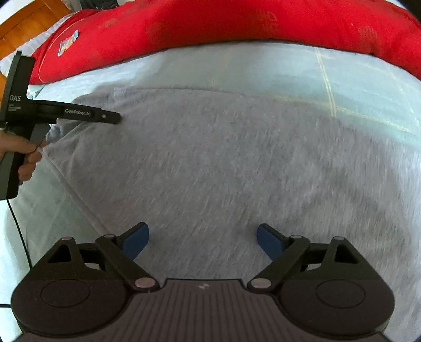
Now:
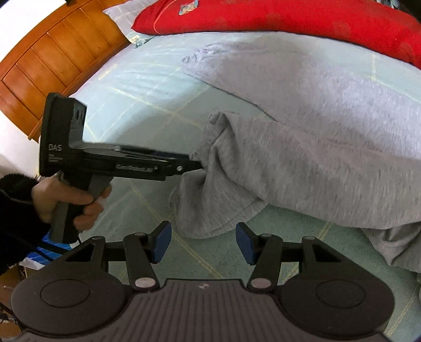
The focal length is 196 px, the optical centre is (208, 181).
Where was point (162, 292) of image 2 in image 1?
on the gripper
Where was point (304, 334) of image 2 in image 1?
on the gripper
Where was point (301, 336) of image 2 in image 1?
on the gripper
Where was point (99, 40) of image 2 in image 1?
out of view
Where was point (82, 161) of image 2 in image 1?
moved
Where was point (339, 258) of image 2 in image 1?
on the gripper
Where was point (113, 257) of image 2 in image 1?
on the gripper
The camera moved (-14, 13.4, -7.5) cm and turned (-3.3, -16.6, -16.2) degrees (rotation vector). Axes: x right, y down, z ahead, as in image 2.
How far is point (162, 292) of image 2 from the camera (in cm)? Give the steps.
In image 1: it moves with the camera, so can't triangulate
Estimated depth ≈ 5.6 cm
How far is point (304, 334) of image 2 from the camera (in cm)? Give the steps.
In image 1: it moves with the camera, so can't triangulate
Estimated depth ≈ 3.5 cm
